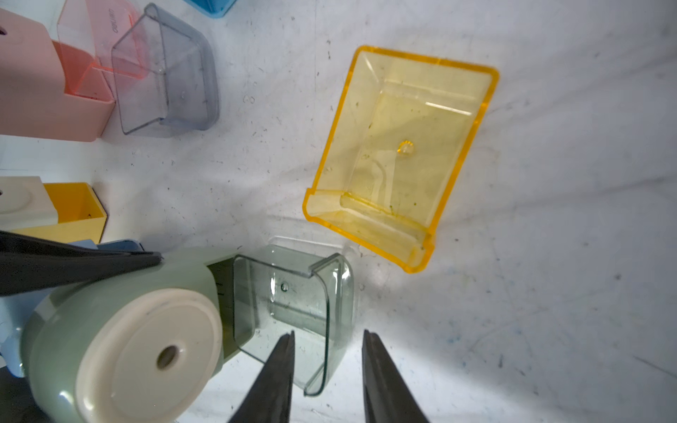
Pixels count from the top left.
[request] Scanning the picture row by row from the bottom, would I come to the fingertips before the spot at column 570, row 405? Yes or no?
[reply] no
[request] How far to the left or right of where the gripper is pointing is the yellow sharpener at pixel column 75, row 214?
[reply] 9.0 in to the left
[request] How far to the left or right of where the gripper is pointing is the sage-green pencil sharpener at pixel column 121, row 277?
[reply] 3.7 in to the left
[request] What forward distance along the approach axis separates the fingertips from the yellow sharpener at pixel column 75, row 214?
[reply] approx. 4.9 in
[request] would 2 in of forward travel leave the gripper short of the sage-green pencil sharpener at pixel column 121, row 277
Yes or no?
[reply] no
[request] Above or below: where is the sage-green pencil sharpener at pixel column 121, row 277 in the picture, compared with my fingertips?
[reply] above
